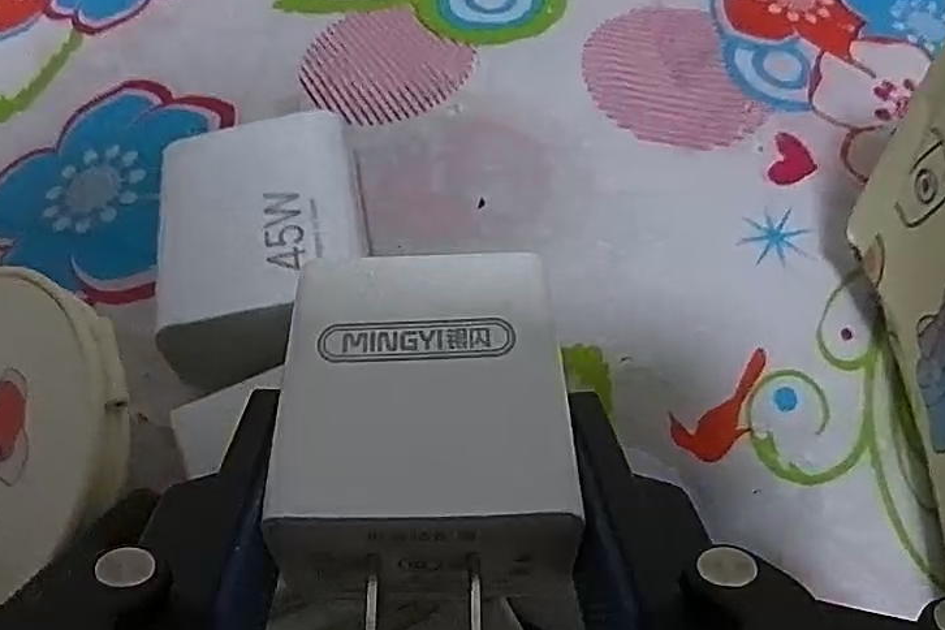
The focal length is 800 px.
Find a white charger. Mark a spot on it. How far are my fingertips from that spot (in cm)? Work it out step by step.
Where the fingertips would meet: at (430, 432), depth ~ 12.9 cm
White charger: at (426, 439), depth ~ 9.7 cm
Ahead = object depth - fingertip depth = 9.7 - 12.9 = -3.2 cm
Right of the fingertips ~ -0.1 cm
Down from the fingertips ~ -0.8 cm
Distance = sqrt(ahead**2 + right**2 + down**2) = sqrt((-3.2)**2 + (-0.1)**2 + (-0.8)**2) = 3.3 cm
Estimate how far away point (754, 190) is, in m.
0.192
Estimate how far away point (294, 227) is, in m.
0.167
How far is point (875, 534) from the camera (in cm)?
13.1
